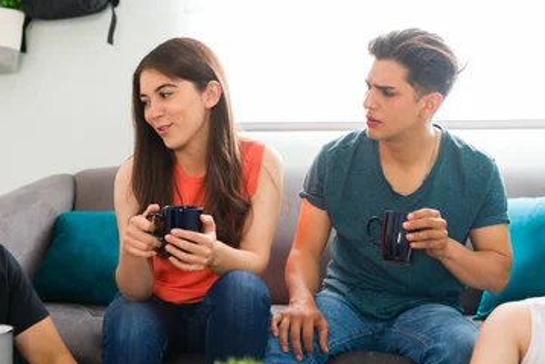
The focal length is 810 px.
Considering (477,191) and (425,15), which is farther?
(425,15)

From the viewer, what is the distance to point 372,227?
202 cm

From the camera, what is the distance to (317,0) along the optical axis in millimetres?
2999

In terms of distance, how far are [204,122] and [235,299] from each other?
52 cm

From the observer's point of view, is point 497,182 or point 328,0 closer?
point 497,182

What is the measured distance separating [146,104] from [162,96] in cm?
7

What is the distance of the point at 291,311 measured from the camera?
73.9 inches

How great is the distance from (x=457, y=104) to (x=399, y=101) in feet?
3.04

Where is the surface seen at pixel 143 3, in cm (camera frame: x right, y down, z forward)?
(-50, -69, 317)

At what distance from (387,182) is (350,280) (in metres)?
0.27

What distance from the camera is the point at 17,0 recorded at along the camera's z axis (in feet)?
10.3

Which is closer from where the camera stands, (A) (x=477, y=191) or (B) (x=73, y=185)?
(A) (x=477, y=191)

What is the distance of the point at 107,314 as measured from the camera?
6.23 feet

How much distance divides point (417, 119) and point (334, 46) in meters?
1.01

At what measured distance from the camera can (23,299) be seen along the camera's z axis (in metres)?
1.70

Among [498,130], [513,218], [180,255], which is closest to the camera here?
[180,255]

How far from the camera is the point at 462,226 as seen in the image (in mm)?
2002

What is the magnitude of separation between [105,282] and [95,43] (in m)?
1.10

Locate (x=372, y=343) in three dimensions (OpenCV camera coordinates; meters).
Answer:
(0.24, 0.39, 1.93)

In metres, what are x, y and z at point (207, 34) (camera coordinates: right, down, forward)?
(-0.25, -0.56, 3.10)

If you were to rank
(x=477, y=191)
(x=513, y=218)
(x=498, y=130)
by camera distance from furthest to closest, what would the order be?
(x=498, y=130) → (x=513, y=218) → (x=477, y=191)

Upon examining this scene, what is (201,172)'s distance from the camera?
210 centimetres

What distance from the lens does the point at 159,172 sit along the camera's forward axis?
6.75 ft
